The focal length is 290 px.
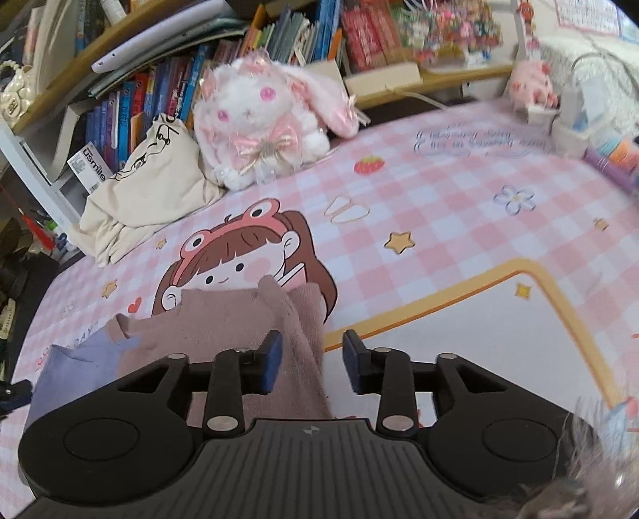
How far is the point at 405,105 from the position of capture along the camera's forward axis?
0.413m

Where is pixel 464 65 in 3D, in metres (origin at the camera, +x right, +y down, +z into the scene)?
(0.272, -0.354, 0.383)

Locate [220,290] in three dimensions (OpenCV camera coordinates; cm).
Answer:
(-8.7, 2.3, 28.7)

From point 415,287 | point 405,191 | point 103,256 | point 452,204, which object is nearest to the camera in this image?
point 415,287

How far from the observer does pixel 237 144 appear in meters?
0.358

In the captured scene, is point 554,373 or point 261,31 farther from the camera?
point 261,31

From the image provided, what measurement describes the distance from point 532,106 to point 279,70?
350mm

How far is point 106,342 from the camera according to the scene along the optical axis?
0.894 feet

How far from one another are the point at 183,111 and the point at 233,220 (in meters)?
0.256

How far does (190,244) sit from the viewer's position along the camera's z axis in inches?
14.43

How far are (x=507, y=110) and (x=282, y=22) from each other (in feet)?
1.253

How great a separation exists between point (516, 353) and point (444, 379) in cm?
12.6

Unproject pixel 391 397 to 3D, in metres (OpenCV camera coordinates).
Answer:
(0.020, 0.032, 0.066)

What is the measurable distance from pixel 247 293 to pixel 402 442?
213mm

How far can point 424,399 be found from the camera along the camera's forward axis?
157 mm

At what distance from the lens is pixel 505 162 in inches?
10.51

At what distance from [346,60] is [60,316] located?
67.1 cm

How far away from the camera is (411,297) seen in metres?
0.209

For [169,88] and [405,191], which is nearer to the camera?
[405,191]

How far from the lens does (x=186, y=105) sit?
43.3cm

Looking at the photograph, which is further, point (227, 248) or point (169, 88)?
point (169, 88)

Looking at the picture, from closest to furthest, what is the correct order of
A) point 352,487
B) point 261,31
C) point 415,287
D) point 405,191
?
point 352,487 < point 415,287 < point 405,191 < point 261,31

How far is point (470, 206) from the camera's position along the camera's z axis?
0.245 meters
